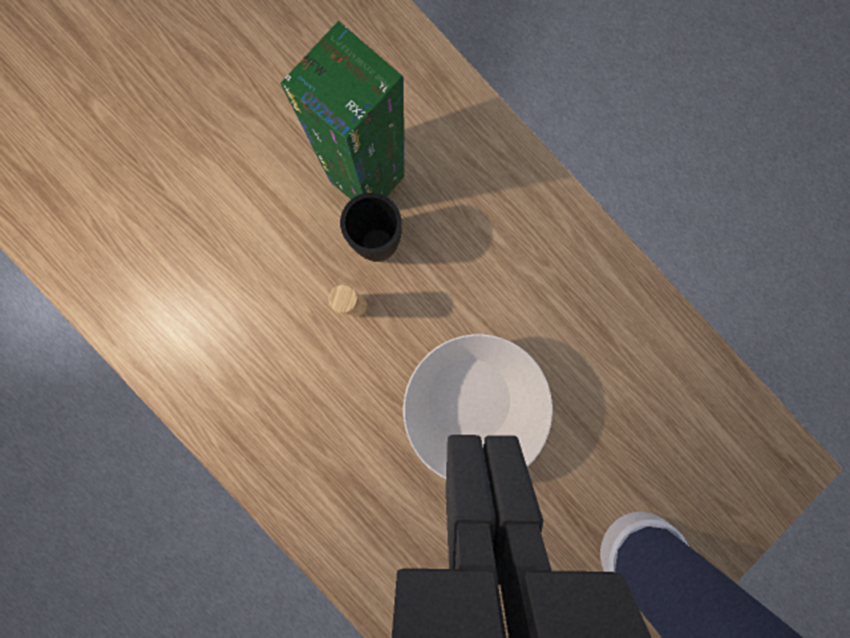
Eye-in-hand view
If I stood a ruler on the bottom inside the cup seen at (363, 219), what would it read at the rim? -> 76mm.
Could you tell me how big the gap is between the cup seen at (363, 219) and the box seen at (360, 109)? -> 6mm.
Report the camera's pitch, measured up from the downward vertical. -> 4°.
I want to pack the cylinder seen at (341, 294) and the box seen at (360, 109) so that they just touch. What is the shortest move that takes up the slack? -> 87mm.
